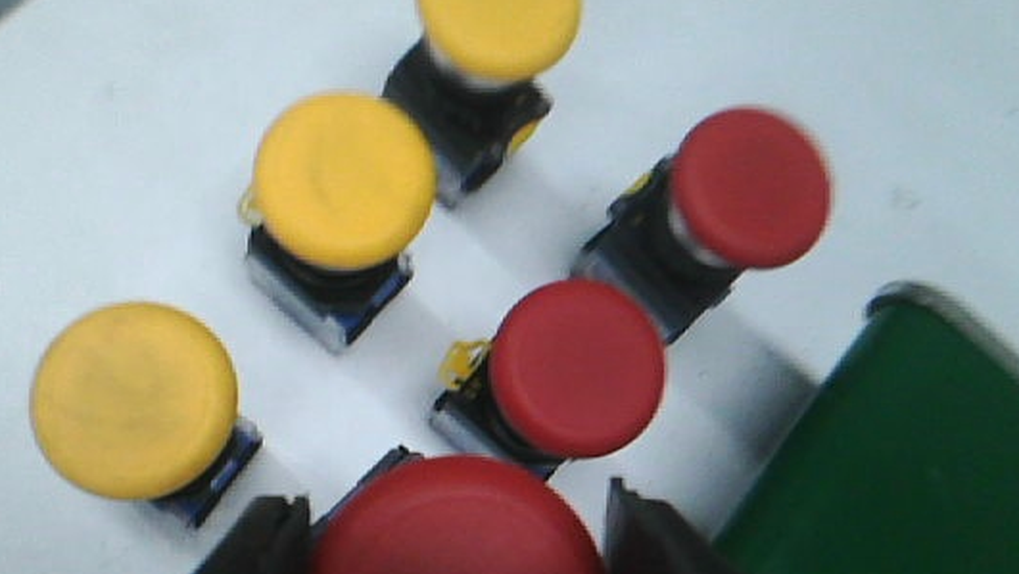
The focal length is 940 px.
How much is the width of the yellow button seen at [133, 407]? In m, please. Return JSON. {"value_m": 0.038}
